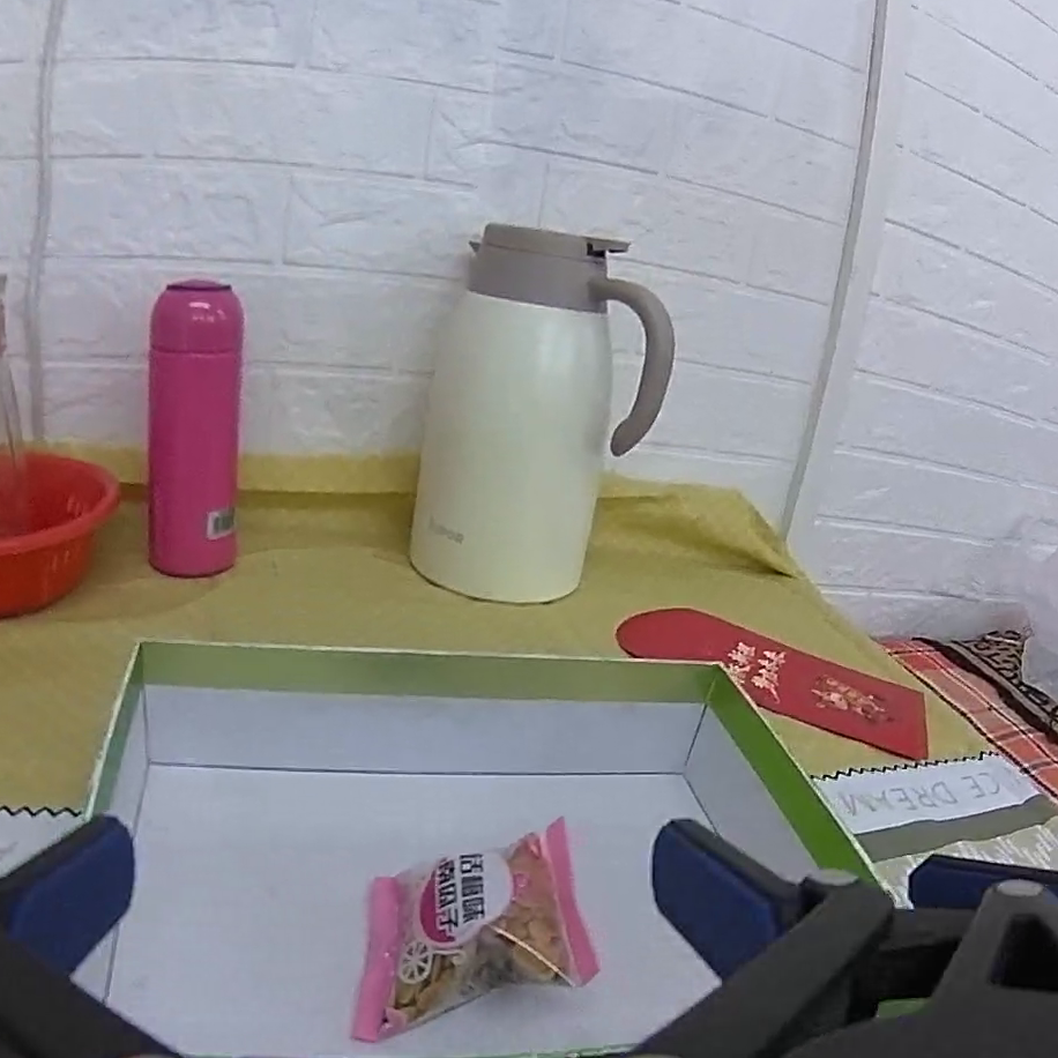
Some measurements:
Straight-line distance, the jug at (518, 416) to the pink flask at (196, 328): 8.4 inches.
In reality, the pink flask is 2.3 inches wide.
